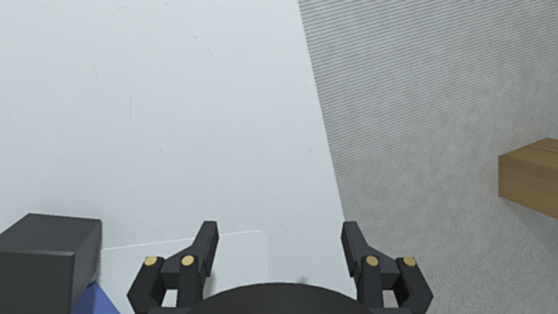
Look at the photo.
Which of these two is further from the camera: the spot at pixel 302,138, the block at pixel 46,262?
the spot at pixel 302,138
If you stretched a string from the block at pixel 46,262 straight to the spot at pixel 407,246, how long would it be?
about 1661mm
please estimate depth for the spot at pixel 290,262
about 220mm
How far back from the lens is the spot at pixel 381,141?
about 1300mm
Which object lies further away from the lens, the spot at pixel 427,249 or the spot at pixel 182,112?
the spot at pixel 427,249
